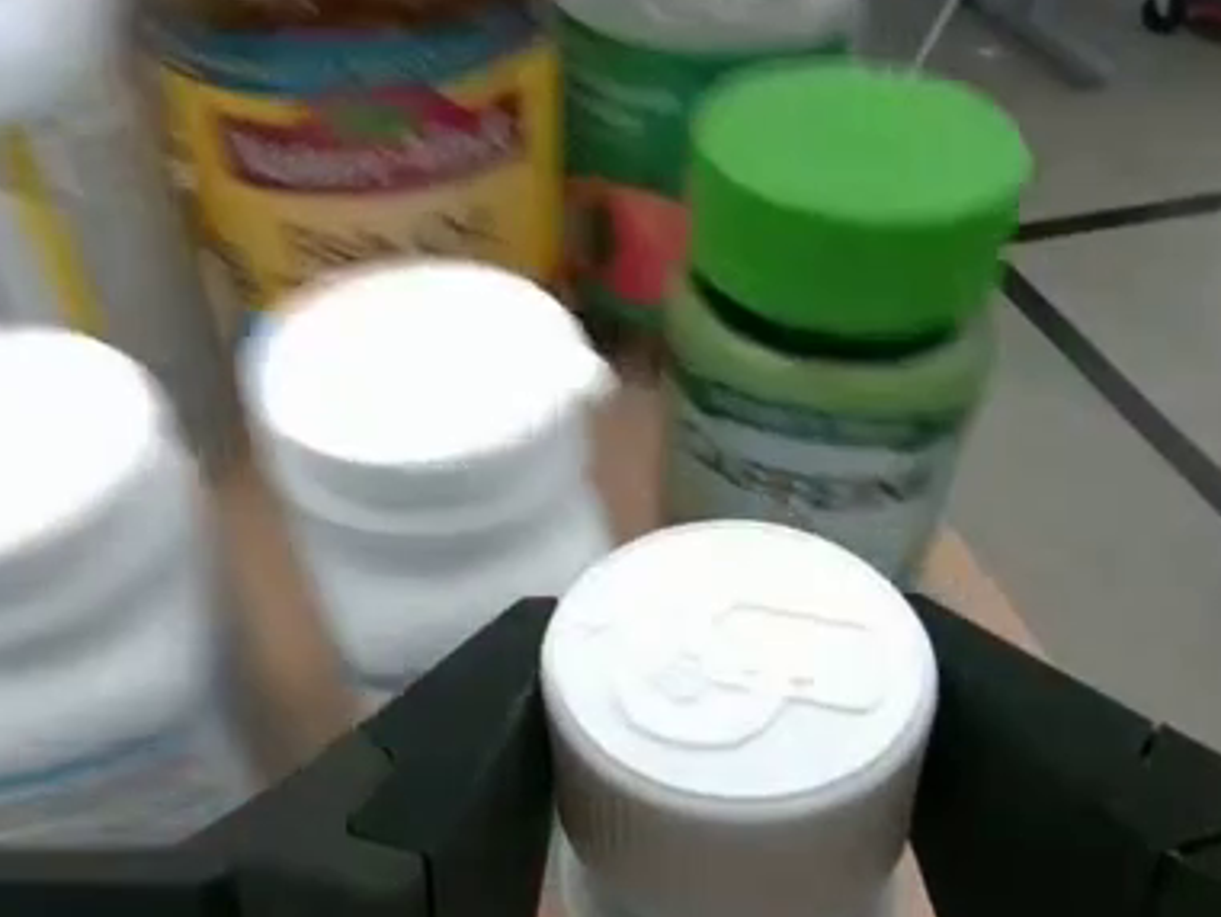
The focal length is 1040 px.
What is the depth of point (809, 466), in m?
0.148
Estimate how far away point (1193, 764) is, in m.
0.067
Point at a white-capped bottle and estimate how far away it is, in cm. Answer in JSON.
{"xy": [738, 678], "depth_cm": 8.5}
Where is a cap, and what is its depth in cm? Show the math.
Location: (722, 857)
Opposite edges: (552, 732), (924, 732)
Apparent span = 924 - 552 = 372 px
Real span: about 3.0 cm
Distance from the camera = focal length * real span / apparent span = 1040 * 3.0 / 372 = 8.4 cm
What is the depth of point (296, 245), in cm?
18.0
